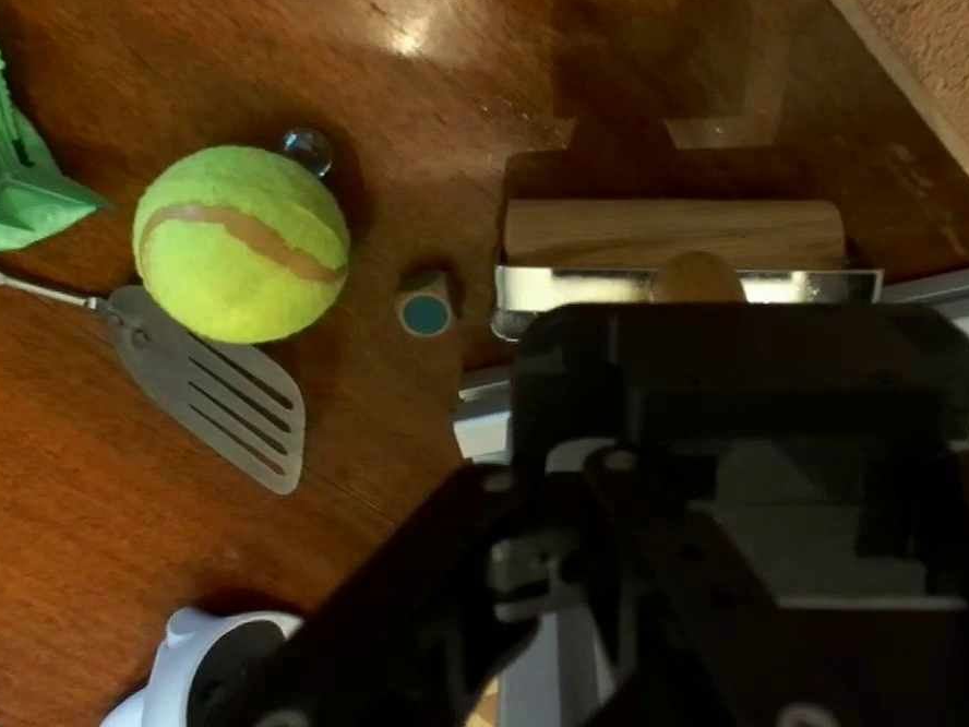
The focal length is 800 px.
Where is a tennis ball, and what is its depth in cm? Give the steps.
Pixel: (240, 247)
Edge pixels: (241, 146), (241, 344)
Span in the image = 344 - 146 = 198 px
Real span ≈ 6.1 cm
Distance = focal length · real span / span in the image = 800 · 6.1 / 198 = 24.6 cm
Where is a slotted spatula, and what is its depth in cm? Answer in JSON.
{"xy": [238, 409], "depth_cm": 29.9}
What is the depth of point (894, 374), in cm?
13.6
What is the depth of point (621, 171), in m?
0.294
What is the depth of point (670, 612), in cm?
8.6
